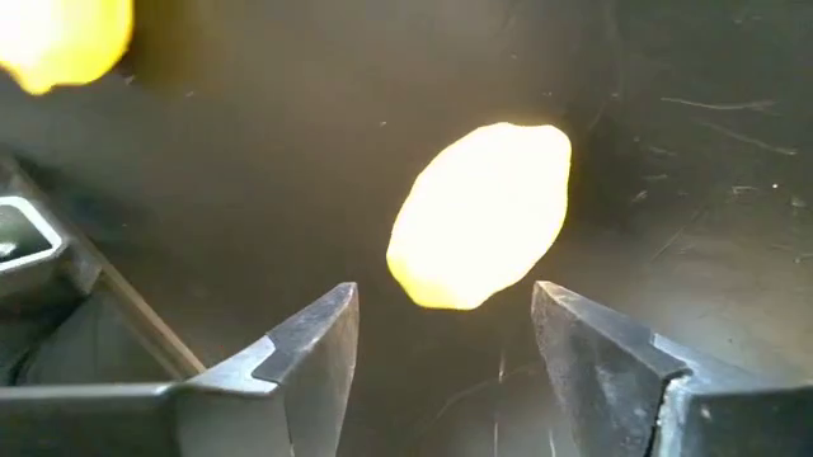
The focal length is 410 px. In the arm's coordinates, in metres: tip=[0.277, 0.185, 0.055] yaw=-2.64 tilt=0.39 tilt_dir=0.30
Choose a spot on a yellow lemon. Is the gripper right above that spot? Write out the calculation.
Yellow lemon: pixel (479, 217)
Where the gripper would land: (474, 268)
Error right in the image ≈ 0.000 m
Error up in the image ≈ 0.015 m
Image right, in the arm's axes = (cos(yaw), sin(yaw)) = (cos(-2.64), sin(-2.64)) = (-0.877, -0.481)
Image up, in the arm's axes = (-sin(yaw), cos(yaw)) = (0.481, -0.877)
Move = error right * image right + error up * image up = 0.000 * (-0.877, -0.481) + 0.015 * (0.481, -0.877) = (0.007, -0.013) m
Goal = tip + move = (0.277, 0.185) + (0.007, -0.013) = (0.284, 0.172) m
Distance to move = sqrt(0.007^2 + (-0.013)^2) = 0.015 m
Lined up (within 0.02 m)? 0.015 < 0.02, so yes
